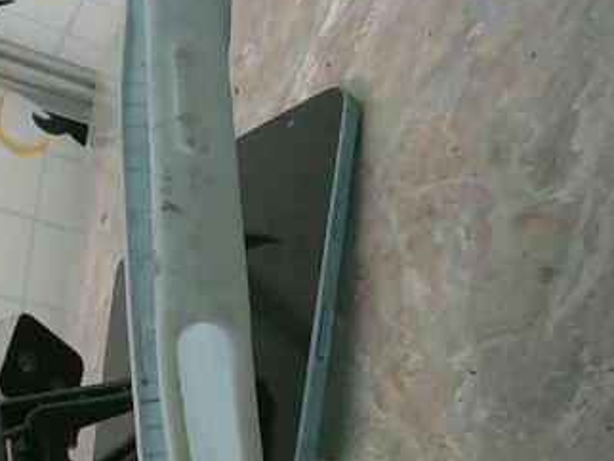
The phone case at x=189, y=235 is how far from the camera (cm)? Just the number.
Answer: 8.5
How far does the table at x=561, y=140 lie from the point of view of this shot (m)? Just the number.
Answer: 0.188
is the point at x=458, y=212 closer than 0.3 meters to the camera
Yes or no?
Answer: yes
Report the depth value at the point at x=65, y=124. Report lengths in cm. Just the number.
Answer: 78.6
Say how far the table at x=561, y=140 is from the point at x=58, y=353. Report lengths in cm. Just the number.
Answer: 21.4
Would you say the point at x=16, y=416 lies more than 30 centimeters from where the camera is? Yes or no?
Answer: no
